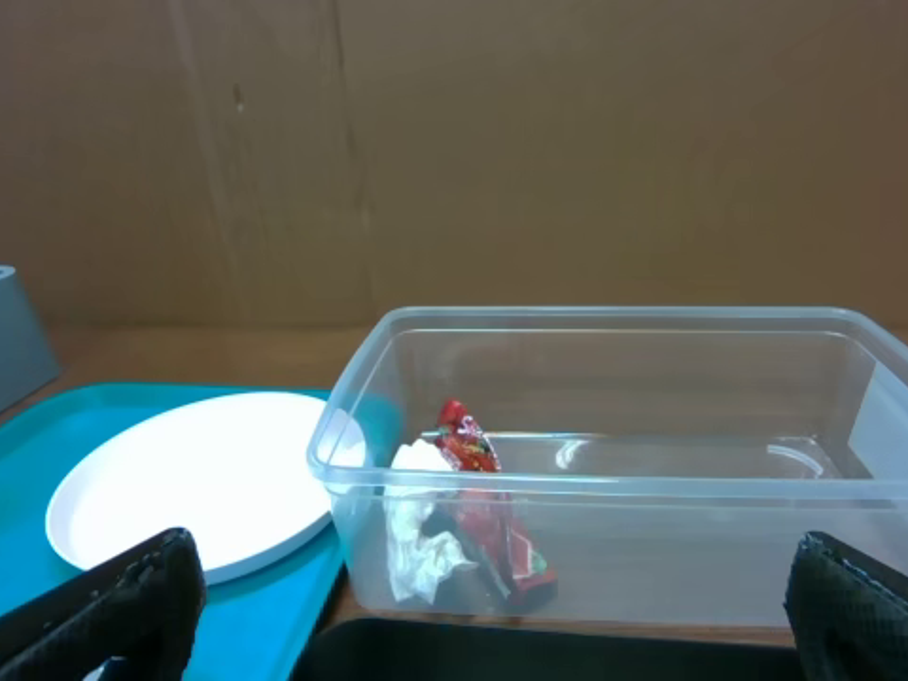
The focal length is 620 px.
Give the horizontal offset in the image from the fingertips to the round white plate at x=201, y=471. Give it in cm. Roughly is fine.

20 centimeters to the left.

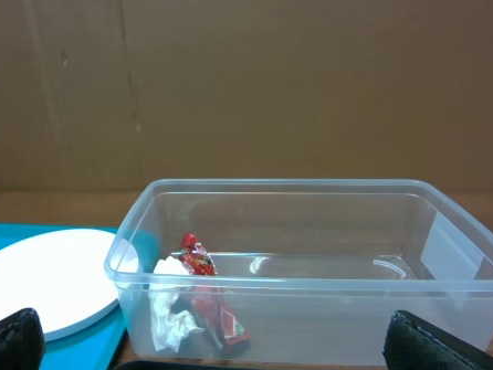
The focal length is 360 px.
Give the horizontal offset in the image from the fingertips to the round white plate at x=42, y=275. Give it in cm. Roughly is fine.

20 centimeters to the left.

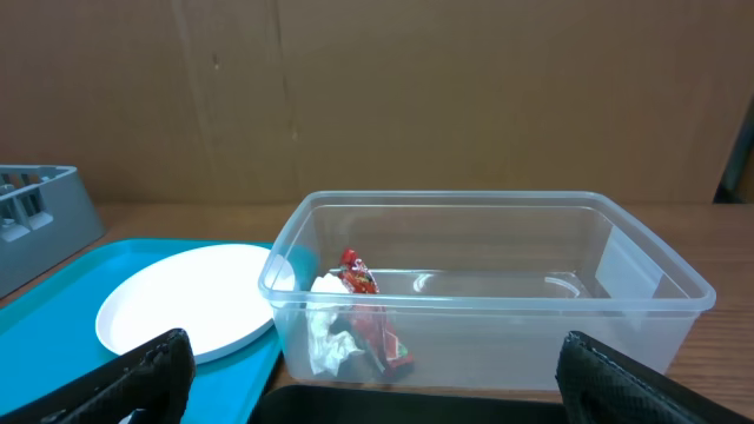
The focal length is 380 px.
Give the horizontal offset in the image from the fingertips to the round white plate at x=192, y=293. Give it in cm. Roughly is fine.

20 centimeters to the left.

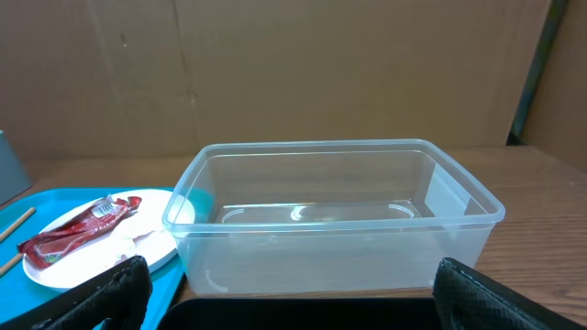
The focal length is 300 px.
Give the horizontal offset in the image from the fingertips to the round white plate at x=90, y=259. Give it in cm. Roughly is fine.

24 centimeters to the left.

